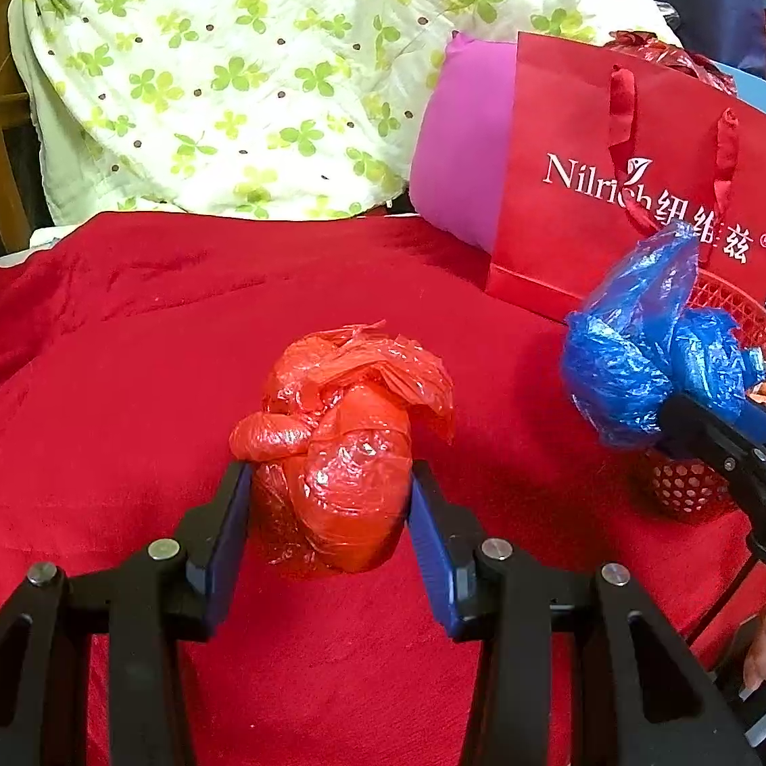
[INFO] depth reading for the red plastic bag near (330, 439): 10.3 cm
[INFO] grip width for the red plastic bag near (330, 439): 4.3 cm
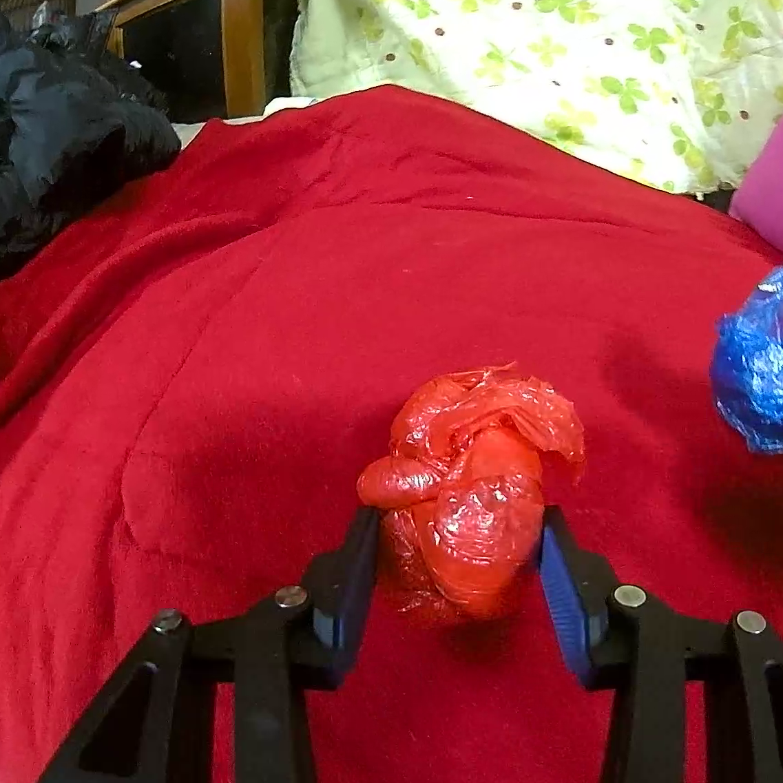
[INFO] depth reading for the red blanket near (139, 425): 18.8 cm
